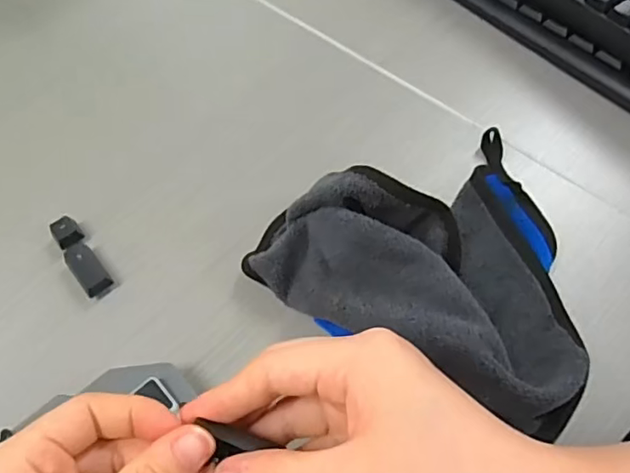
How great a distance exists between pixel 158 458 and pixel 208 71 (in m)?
0.349

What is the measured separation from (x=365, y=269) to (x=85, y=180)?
22.0cm

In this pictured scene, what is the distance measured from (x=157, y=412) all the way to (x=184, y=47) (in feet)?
1.178

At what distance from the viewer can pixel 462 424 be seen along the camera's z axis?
6.52 inches

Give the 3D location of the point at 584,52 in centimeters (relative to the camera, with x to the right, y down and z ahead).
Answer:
(19.7, -13.5, 40.5)

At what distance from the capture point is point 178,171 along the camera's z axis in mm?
397

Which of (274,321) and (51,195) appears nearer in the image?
(274,321)

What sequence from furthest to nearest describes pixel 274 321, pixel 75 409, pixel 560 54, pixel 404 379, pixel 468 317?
pixel 560 54 > pixel 274 321 > pixel 468 317 > pixel 75 409 > pixel 404 379

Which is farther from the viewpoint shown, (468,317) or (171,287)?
(171,287)

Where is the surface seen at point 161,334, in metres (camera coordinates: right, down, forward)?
(-0.088, 0.056, 0.317)

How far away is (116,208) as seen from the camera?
1.238 ft

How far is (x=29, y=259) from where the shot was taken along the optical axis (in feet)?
1.165

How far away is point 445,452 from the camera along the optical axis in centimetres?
15.9

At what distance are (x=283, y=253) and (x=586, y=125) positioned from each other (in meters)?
0.243

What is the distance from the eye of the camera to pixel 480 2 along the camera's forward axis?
45.2cm

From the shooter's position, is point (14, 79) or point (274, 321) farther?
point (14, 79)

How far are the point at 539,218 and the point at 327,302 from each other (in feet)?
0.473

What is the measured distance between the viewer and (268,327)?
318 millimetres

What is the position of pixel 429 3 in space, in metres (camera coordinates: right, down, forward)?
(0.097, -0.196, 0.468)

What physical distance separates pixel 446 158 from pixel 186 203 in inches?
7.16

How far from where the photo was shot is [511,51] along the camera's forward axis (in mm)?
429

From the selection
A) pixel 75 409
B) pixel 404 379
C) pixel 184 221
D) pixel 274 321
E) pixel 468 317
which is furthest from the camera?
pixel 184 221

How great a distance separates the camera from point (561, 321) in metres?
0.309
